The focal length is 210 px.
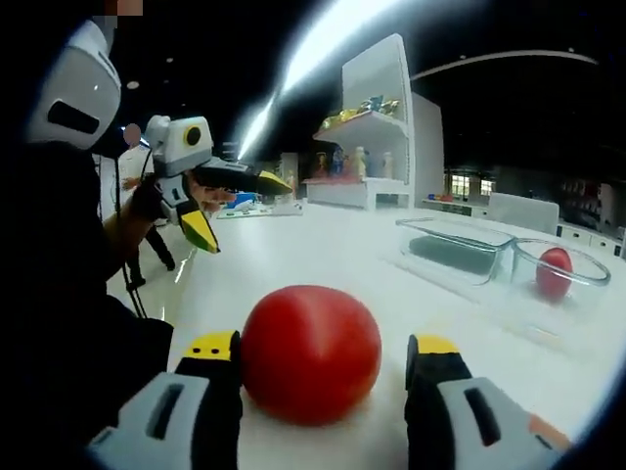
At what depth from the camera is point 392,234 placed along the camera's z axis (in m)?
0.502

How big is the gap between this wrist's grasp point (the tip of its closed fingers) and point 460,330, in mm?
113

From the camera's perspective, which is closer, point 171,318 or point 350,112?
point 171,318

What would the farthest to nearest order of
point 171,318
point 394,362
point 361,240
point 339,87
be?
point 339,87
point 361,240
point 171,318
point 394,362

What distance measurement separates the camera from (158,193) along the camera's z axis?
0.177m

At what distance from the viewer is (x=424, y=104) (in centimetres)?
268.8

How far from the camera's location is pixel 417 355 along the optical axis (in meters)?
0.075

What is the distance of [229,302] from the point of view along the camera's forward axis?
195 mm

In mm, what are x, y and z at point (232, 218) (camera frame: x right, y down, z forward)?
(-365, -69, 777)

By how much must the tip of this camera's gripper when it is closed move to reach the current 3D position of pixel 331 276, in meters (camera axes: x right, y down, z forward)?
(0.000, -0.002, 0.139)

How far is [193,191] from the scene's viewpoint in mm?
247

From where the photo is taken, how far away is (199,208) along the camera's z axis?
7.01 inches

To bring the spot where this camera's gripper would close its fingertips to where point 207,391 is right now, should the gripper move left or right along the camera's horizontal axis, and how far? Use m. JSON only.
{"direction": "left", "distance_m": 0.047}

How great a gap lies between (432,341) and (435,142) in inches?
150.04

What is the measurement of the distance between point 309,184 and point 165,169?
136.7 cm

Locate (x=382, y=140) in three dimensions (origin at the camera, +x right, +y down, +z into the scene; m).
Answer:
(0.394, -0.626, 1.214)

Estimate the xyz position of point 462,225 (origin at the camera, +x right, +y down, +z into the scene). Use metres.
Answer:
(0.268, -0.020, 0.333)

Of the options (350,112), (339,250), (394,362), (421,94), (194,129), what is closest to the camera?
(394,362)

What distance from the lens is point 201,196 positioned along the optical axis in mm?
265

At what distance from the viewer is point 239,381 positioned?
0.071m

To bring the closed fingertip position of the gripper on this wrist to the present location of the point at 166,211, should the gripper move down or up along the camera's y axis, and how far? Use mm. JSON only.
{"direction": "up", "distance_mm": 82}

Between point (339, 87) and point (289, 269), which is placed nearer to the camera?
point (289, 269)

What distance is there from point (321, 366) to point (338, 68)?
3.538 m

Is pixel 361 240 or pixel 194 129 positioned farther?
pixel 361 240

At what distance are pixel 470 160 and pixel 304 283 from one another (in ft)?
13.129

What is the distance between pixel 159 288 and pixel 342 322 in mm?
257

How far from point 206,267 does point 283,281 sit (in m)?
0.134
